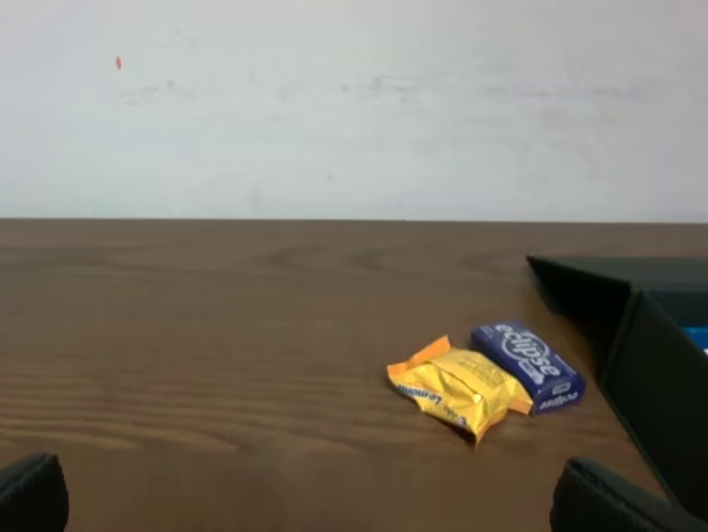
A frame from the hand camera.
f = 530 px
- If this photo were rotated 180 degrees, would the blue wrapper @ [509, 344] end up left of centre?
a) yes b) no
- a
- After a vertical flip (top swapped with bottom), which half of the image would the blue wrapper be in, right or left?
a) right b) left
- a
